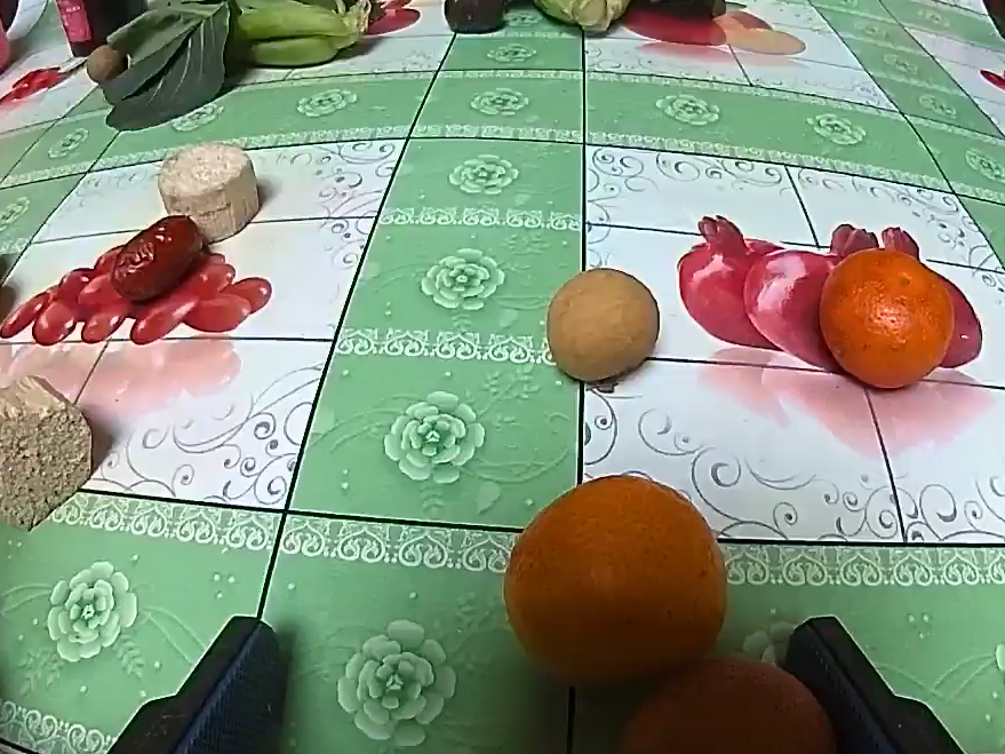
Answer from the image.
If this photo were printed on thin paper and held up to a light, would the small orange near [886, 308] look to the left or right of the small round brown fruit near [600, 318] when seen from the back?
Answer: left
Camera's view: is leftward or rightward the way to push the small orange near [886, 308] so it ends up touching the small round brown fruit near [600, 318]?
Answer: leftward
